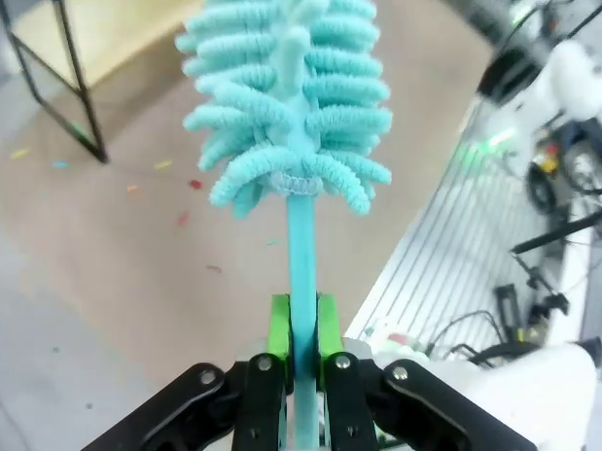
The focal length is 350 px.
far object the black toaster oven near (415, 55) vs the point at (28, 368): no black toaster oven visible
duster (x, y): (284, 95)
